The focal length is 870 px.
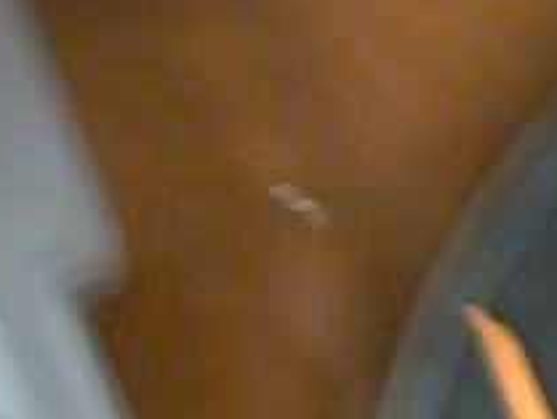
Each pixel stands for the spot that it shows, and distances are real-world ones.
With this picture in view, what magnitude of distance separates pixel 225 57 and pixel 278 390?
0.302 feet

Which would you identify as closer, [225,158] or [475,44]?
[475,44]

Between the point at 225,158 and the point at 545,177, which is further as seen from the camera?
the point at 225,158

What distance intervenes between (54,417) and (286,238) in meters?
0.07

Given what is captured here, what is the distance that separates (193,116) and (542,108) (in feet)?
0.31

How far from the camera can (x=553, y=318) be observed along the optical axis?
20.6 centimetres

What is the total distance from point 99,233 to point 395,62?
0.09 meters

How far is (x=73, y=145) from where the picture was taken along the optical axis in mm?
252

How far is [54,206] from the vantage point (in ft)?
0.77

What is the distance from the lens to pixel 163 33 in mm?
247

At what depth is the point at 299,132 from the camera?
23.3 centimetres

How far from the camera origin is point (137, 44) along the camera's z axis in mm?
250

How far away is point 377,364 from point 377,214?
1.57 inches

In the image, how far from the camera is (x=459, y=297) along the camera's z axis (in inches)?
8.64

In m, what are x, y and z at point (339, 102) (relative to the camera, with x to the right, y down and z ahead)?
(0.017, -0.028, 0.229)

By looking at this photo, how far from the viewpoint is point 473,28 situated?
21.4 cm

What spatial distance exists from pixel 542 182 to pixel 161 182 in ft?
0.35

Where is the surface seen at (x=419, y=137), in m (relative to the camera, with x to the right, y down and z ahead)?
(0.037, -0.018, 0.221)

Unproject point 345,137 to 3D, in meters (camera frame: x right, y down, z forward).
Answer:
(0.018, -0.019, 0.229)

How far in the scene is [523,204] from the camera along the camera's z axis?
0.695ft
